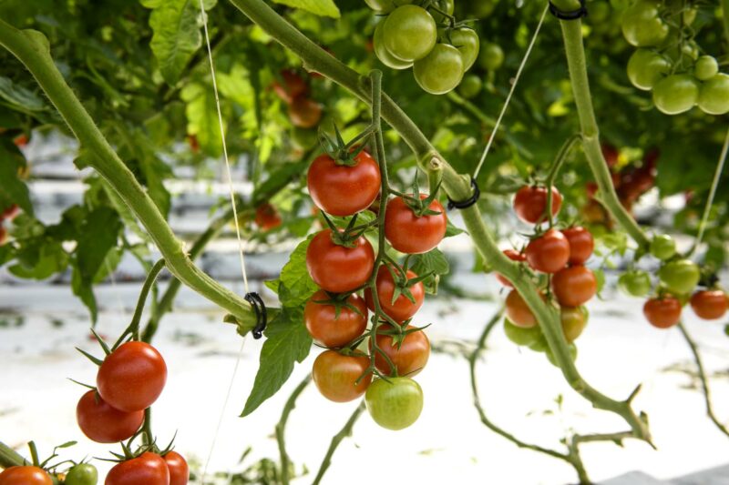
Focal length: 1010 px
<question>distance the tomato seen at (132, 377) and the black plastic clip seen at (259, 313)
Report lengths in inches.</question>
<answer>3.2</answer>
<question>does the cluster of tomatoes seen at (356, 294) sit further than 54 inches away from the lens
True or false?</question>
<answer>false</answer>
<question>Is the surface at (657, 29) nearer to the point the photo was taken from than the tomato seen at (132, 377)? True or false?</question>
<answer>false</answer>
